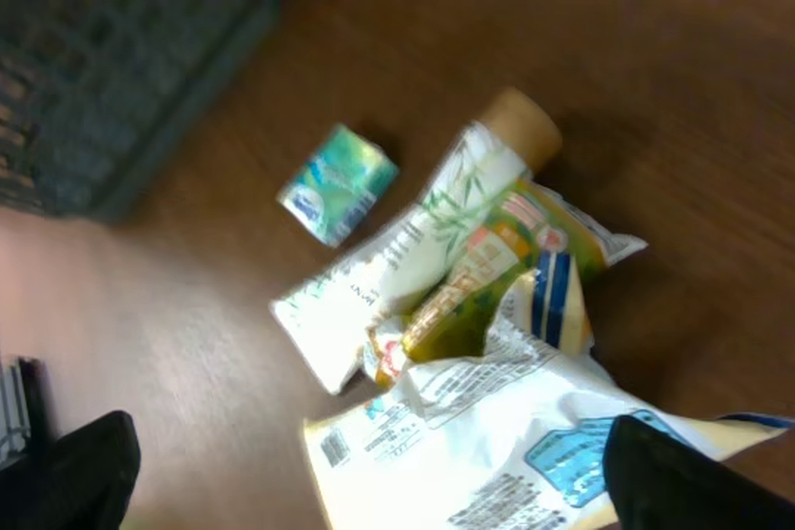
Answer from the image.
Distance from the fingertips to the grey basket at [61, 87]: 443mm.
